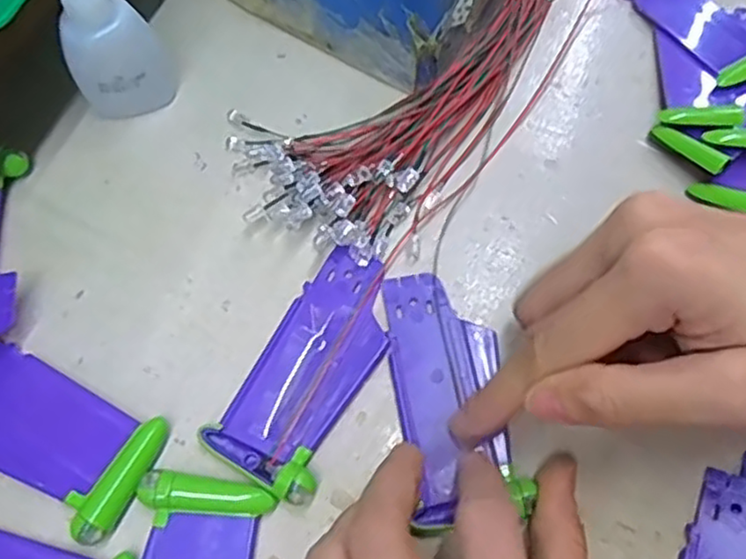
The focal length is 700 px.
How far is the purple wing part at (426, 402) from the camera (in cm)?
24.6
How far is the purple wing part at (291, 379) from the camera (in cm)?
24.9
